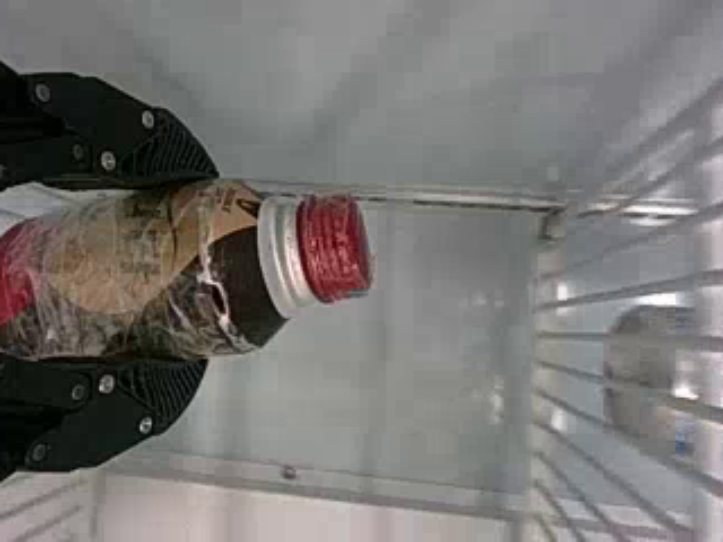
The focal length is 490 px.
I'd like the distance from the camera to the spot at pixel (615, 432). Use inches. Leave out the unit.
6.8

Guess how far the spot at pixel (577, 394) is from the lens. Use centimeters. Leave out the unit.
29.2

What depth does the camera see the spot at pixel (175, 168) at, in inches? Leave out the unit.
6.1

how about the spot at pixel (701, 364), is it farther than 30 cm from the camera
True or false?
false

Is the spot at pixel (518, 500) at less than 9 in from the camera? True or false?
false

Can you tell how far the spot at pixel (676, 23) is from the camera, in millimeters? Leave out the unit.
120

